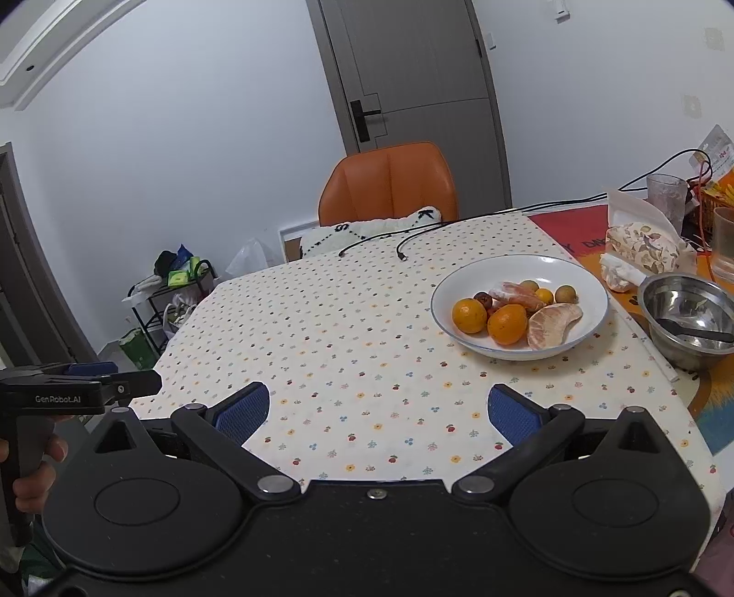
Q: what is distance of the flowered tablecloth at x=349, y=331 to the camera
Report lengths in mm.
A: 459mm
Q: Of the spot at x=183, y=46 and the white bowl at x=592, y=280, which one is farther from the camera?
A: the spot at x=183, y=46
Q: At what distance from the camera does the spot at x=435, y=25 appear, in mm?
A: 1398mm
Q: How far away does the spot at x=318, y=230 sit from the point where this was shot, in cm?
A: 112.2cm
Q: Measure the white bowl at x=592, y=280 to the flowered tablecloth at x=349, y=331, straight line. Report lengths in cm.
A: 32.1cm
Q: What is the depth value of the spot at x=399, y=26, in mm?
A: 1403mm
